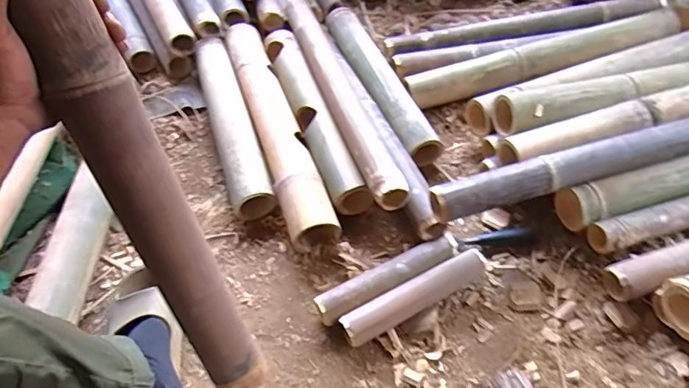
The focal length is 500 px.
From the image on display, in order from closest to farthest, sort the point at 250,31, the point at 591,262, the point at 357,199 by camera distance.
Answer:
the point at 591,262
the point at 357,199
the point at 250,31

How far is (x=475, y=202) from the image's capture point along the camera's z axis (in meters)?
0.71

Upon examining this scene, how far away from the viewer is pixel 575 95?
2.756 ft

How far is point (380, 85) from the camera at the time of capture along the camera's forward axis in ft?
3.35

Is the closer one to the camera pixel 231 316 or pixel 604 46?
pixel 231 316

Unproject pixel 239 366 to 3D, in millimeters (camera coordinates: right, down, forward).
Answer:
(-106, 178, 523)

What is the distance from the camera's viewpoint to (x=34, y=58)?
0.35 m

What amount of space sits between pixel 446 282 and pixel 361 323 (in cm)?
14.3

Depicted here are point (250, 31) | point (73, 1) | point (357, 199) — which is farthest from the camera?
point (250, 31)

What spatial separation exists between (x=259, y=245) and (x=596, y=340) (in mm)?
552

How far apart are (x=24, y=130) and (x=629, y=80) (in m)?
0.92

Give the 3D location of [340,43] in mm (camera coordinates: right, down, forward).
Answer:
(-8, -334, 1116)

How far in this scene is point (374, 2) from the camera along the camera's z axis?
4.368 ft

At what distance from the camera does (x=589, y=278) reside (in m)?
0.77

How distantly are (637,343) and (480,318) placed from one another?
221 mm

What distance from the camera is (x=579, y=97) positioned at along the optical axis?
2.754ft

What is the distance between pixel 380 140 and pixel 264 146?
21.4cm

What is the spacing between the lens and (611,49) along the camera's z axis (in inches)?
40.13

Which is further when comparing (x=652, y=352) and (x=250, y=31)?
(x=250, y=31)

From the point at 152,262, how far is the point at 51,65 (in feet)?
0.58

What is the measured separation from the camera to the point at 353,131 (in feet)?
2.91

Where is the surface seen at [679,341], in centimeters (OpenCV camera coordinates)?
(47.1, 20.8, 67.8)

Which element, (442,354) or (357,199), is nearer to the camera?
(442,354)
